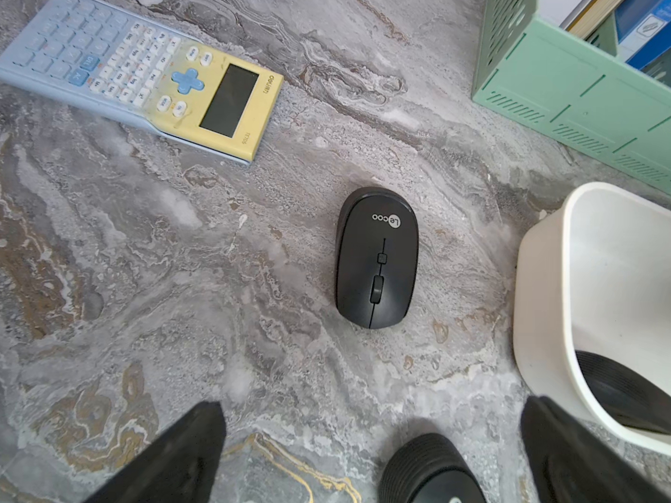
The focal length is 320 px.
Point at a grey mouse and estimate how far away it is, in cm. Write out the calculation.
Pixel: (376, 225)
Edges: (374, 328), (379, 187)
Apparent span = sqrt((379 - 374)^2 + (328 - 187)^2) = 141 px
Real span: about 9.1 cm
Distance = focal length * real span / apparent span = 320 * 9.1 / 141 = 20.7 cm
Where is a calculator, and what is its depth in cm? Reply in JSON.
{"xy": [92, 56], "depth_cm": 21.3}
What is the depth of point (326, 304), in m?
0.22
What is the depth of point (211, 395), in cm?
18.4
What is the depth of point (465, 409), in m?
0.22
